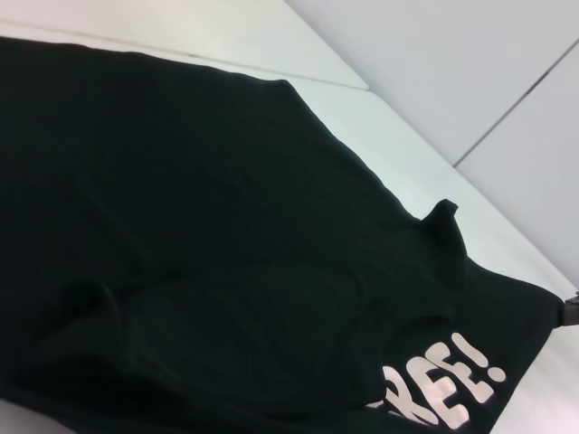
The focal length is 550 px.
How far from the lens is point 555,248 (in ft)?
2.830

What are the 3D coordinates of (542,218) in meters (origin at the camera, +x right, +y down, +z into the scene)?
(0.403, -0.003, 0.867)

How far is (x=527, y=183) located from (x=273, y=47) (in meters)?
0.446

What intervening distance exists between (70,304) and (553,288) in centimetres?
69.4

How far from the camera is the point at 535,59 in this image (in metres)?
0.843

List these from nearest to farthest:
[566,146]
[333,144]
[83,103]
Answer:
1. [83,103]
2. [333,144]
3. [566,146]

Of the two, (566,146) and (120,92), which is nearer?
(120,92)

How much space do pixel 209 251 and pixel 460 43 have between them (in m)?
0.704

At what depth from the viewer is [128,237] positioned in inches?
12.61

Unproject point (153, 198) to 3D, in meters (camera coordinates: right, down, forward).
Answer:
(-0.085, -0.014, 0.361)

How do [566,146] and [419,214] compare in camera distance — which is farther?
[566,146]

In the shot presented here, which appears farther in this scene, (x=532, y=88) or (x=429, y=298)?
(x=532, y=88)

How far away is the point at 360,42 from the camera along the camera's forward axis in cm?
98.2

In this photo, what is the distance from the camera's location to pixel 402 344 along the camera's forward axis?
40.0 centimetres

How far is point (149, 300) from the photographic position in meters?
0.295

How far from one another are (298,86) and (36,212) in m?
0.491

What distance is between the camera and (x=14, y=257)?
270 mm

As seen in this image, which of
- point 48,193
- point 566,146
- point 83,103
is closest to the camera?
point 48,193

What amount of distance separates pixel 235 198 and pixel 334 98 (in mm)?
429

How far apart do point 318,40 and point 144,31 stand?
50.0 cm

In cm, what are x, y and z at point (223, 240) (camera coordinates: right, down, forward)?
(-4.1, 1.4, 37.0)

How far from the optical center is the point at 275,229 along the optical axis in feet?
1.353

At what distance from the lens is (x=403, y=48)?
3.100ft
